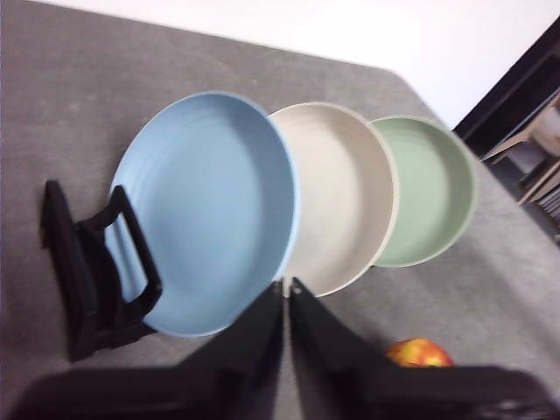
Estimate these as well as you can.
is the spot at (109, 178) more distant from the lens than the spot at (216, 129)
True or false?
true
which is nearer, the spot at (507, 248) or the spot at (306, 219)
the spot at (306, 219)
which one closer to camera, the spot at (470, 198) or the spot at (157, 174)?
the spot at (157, 174)
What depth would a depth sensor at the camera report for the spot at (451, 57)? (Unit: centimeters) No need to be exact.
117 centimetres
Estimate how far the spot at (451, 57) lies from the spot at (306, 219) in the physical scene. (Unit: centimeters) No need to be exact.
100 centimetres
